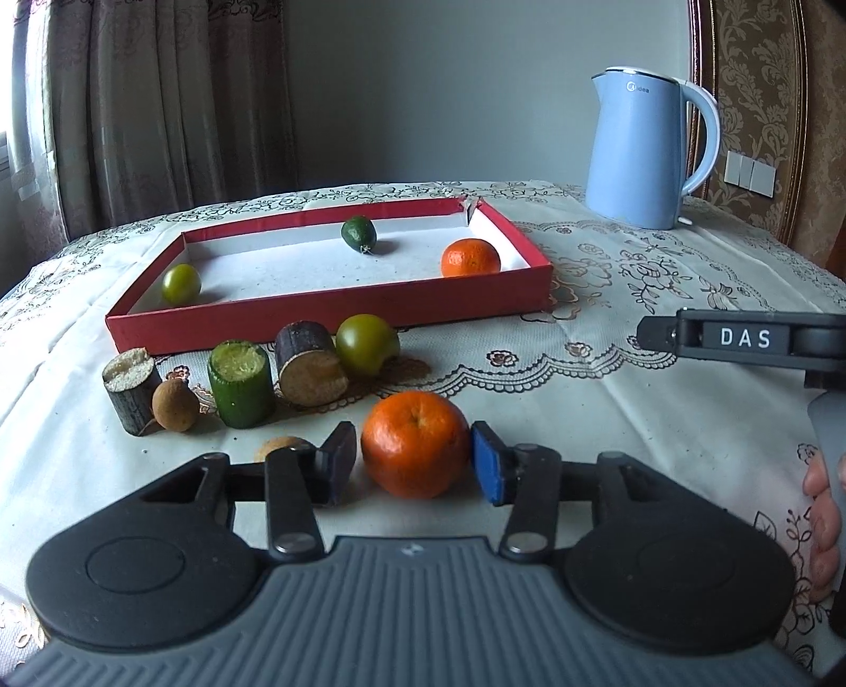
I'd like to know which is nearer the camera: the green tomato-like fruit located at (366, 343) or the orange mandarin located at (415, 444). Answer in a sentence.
Of the green tomato-like fruit located at (366, 343) and the orange mandarin located at (415, 444), nearest the camera position is the orange mandarin.
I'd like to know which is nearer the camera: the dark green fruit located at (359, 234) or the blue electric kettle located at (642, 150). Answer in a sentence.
Of the dark green fruit located at (359, 234) and the blue electric kettle located at (642, 150), nearest the camera position is the dark green fruit.
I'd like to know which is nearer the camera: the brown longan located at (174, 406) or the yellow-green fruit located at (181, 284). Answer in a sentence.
Of the brown longan located at (174, 406) and the yellow-green fruit located at (181, 284), nearest the camera position is the brown longan.
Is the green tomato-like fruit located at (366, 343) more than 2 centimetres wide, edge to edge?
yes
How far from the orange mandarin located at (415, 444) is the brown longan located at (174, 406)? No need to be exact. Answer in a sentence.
Between the brown longan located at (174, 406) and the orange mandarin located at (415, 444), the distance is 12 centimetres.
